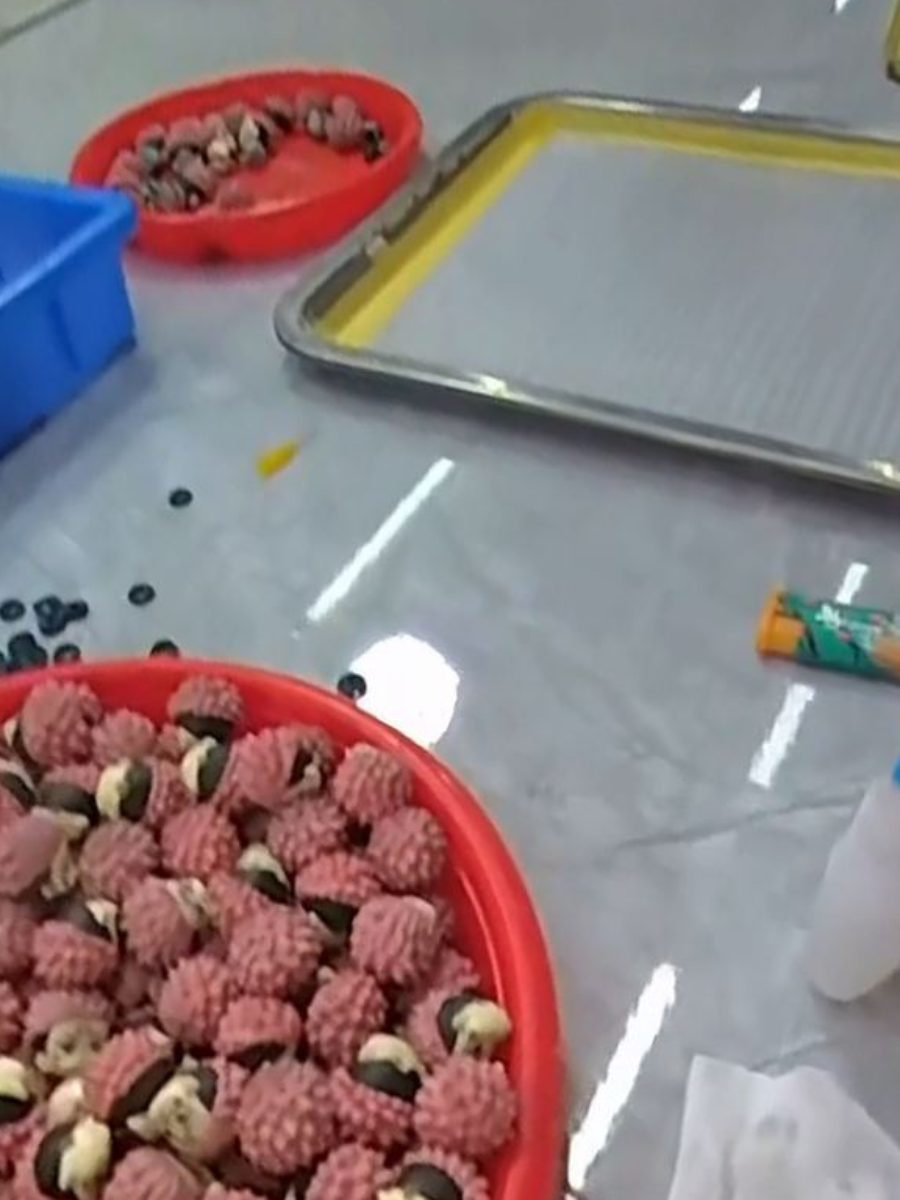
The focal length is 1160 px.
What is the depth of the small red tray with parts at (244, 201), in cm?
58.7
